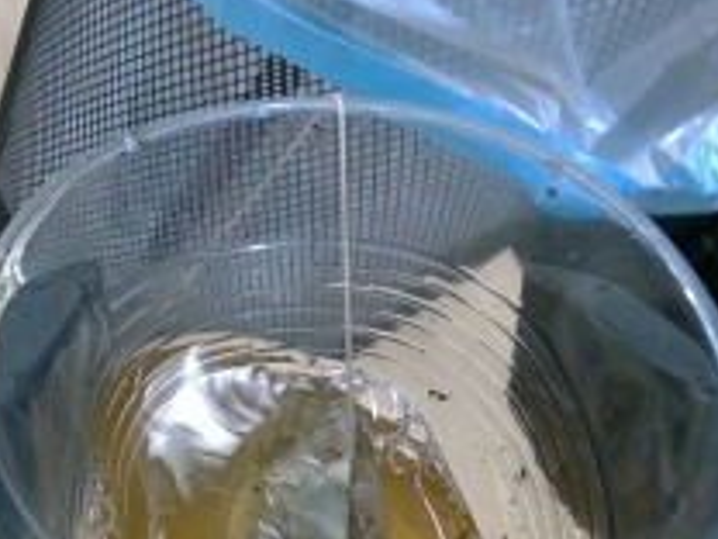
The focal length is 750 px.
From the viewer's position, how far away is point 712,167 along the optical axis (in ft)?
0.795

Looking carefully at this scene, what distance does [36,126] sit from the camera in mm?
239

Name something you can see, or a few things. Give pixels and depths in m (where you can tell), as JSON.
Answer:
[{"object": "cup", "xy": [367, 399]}, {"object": "bin", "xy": [205, 74], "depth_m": 0.188}]

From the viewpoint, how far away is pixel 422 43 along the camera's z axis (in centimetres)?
16.2

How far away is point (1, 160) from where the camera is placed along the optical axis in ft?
0.861

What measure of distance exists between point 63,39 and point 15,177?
0.204 feet

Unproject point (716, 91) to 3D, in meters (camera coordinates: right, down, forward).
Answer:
(0.083, -0.042, 0.191)

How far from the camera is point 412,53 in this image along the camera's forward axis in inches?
6.43

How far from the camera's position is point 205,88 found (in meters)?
0.190

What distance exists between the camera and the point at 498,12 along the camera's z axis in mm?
157

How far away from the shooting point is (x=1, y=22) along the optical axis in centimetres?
37.3

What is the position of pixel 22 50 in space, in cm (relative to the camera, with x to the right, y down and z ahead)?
(-11.7, -7.6, 24.6)
